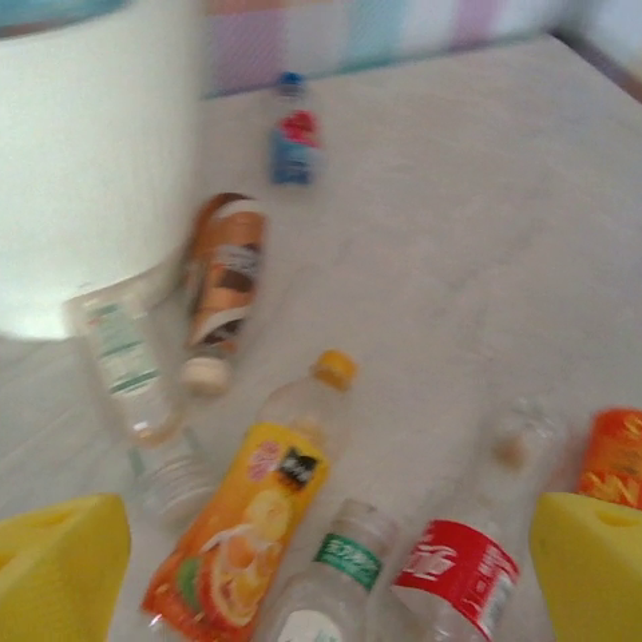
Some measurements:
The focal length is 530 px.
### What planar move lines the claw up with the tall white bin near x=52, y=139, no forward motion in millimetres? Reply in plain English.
I'd say 132 millimeters left and 42 millimeters up.

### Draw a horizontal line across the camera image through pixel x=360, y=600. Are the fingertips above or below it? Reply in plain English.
The fingertips appear above pixel x=360, y=600 in the camera image.

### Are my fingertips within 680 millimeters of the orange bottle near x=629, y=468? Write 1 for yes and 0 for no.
1

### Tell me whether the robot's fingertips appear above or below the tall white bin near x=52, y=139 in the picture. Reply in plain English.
In the picture, the robot's fingertips are below the tall white bin near x=52, y=139.

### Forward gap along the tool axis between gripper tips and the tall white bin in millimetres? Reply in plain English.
That'd be 197 millimeters.

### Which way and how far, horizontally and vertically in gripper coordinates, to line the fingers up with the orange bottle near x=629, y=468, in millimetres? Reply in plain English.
Move 203 millimeters right and 169 millimeters down.

